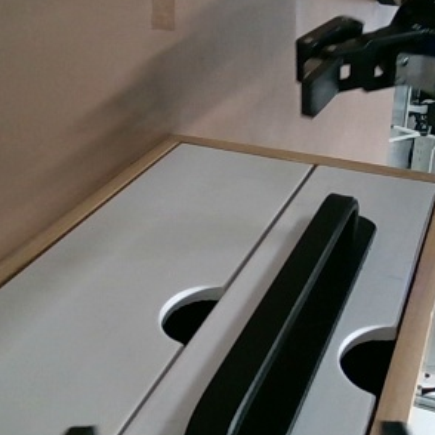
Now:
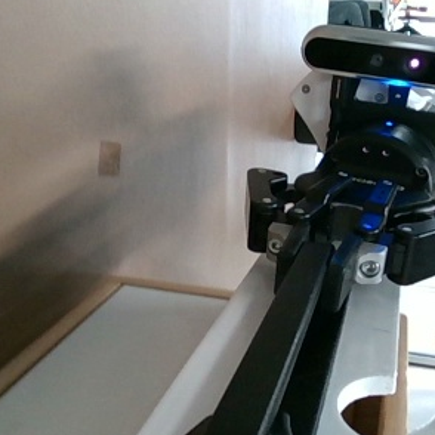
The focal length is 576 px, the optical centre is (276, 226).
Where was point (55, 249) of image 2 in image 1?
[111, 102]
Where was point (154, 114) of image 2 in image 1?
out of view
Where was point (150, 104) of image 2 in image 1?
out of view
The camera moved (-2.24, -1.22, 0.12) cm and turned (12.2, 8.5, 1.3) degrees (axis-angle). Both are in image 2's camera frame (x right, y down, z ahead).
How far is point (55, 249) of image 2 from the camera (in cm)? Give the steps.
Match in image 1: (111, 102)
Lens distortion: small
With the camera's turn undone = (111, 102) rotated by (-12.2, -8.5, -1.3) degrees = (17, 228)
Parallax in x = 17 - 55 = -38 px
Pixels from centre = 17 - 276 = -259 px
Depth = (focal length × move right - pixels from centre × move ahead) / parallax = (576 × (-2.24) - (-259) × 0.12) / (-38) = (-1290.24 - (-31.08)) / (-38) = -1259.16 / (-38) = 33.1 cm
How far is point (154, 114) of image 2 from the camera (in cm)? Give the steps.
Match in image 1: out of view, so can't triangulate
Depth by eye ≈ 45.2 cm
